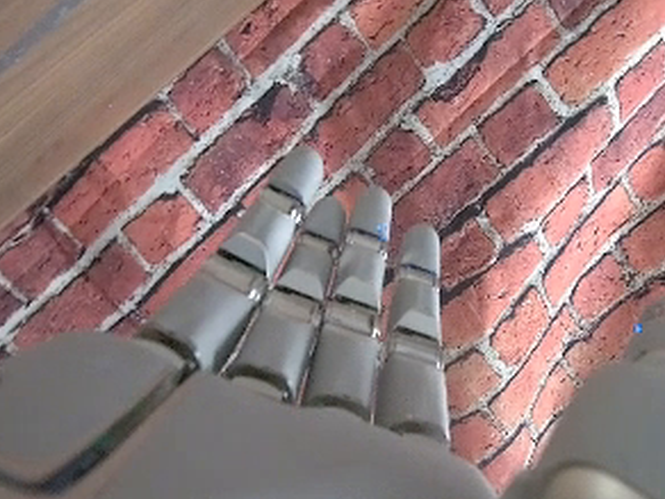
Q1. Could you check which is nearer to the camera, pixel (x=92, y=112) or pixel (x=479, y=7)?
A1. pixel (x=92, y=112)

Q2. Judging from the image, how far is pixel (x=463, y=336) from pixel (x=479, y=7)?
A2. 14.4 inches

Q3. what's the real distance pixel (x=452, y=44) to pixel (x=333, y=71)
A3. 5.8 inches

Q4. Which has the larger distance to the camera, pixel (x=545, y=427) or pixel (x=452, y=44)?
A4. pixel (x=545, y=427)

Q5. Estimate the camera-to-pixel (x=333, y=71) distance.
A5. 25.7 inches

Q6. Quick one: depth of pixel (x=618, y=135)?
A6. 24.6 inches

